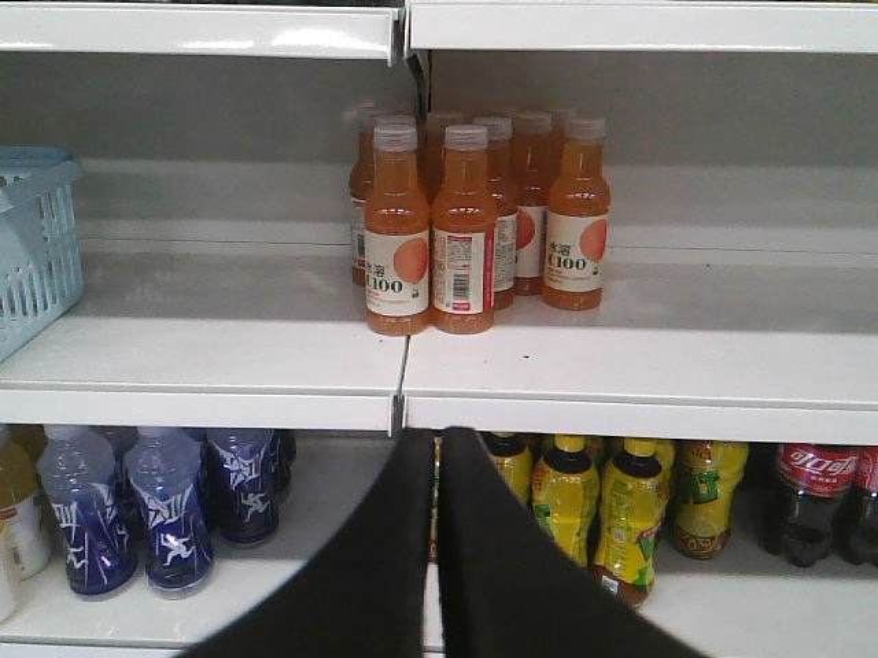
left/right shift for the shelf lip at 324,33 (inches; count left as positive):
+2.7
remaining end effector advance to the shelf lip at 324,33 (inches):
15.1
